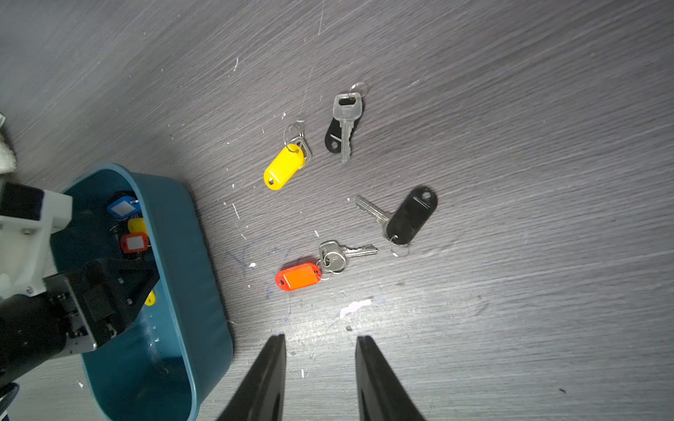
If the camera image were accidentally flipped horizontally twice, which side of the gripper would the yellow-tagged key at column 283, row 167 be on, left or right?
left
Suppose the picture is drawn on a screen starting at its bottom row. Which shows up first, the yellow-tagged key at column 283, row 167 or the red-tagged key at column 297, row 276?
the red-tagged key
